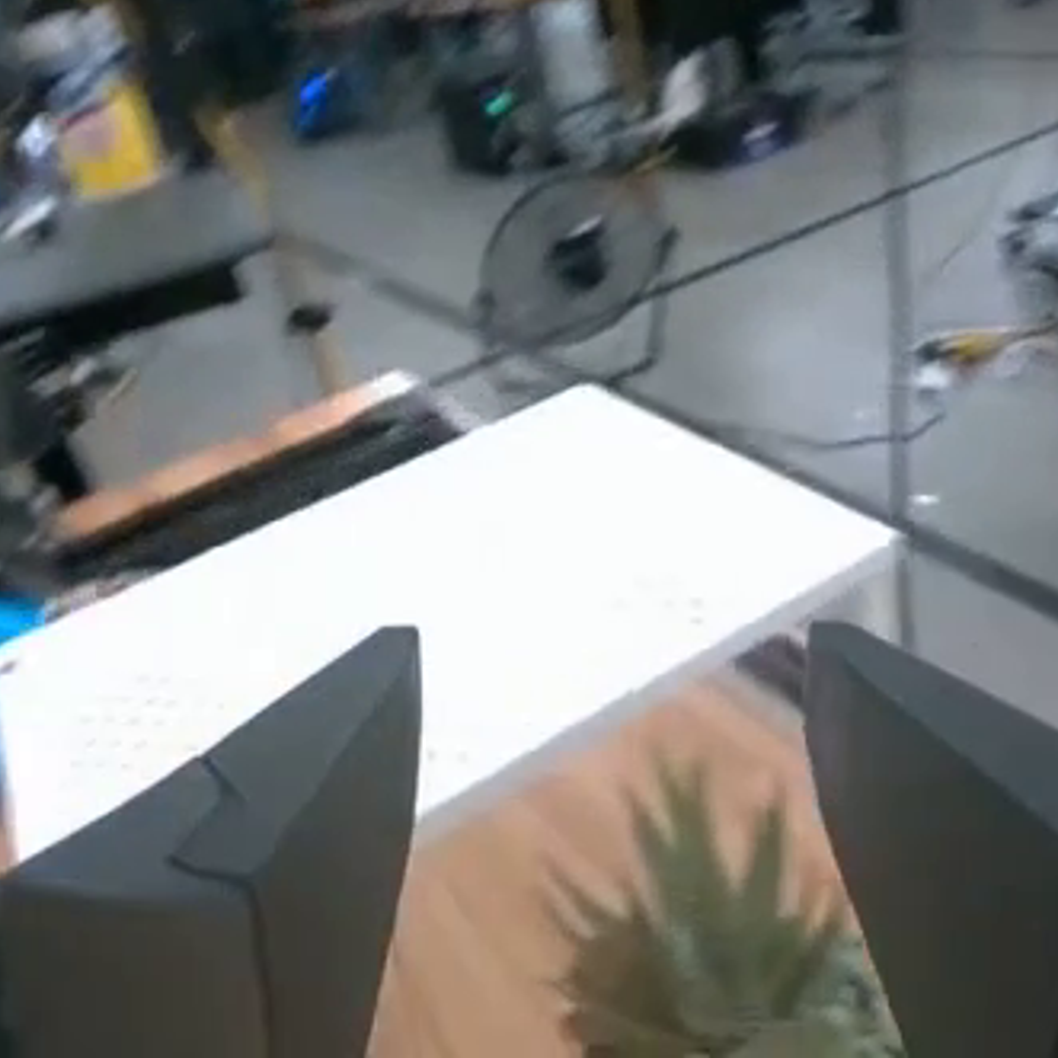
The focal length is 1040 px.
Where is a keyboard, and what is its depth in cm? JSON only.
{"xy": [391, 433], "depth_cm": 85.5}
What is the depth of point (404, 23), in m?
6.001
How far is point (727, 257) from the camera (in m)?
3.707
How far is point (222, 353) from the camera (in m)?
3.498
